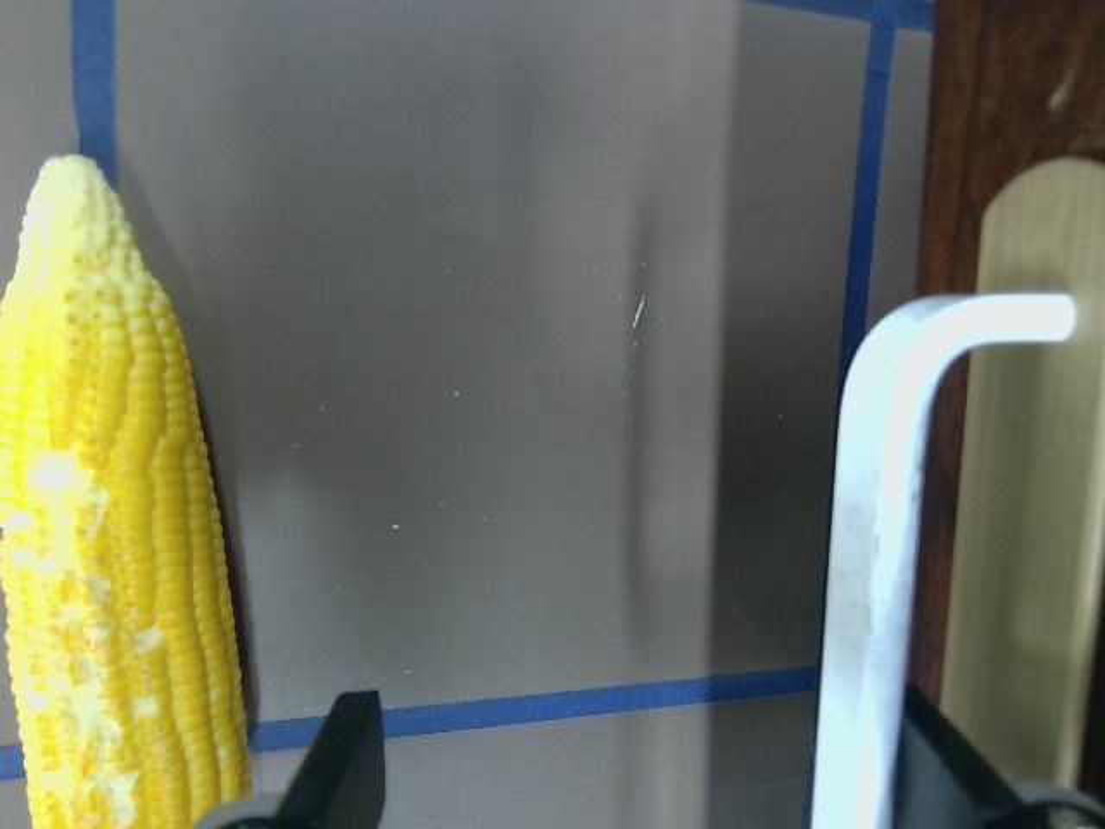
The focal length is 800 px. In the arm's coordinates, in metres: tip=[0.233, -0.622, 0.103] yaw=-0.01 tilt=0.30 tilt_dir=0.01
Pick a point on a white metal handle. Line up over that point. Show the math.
White metal handle: pixel (871, 551)
Where the gripper would land: (501, 563)
Offset right in the image ≈ 0.027 m
Offset up in the image ≈ 0.039 m
Image right, in the arm's axes = (cos(yaw), sin(yaw)) = (cos(-0.01), sin(-0.01)) = (1.000, -0.010)
Image up, in the arm's axes = (-sin(yaw), cos(yaw)) = (0.010, 1.000)
Move = offset right · image right + offset up · image up = 0.027 · (1.000, -0.010) + 0.039 · (0.010, 1.000) = (0.027, 0.039) m
Goal = tip + move = (0.233, -0.622) + (0.027, 0.039) = (0.260, -0.583) m
Length of the move = √(0.027² + 0.039²) = 0.047 m
Already lined up (within 0.02 m)? 0.047 ≥ 0.02, so no
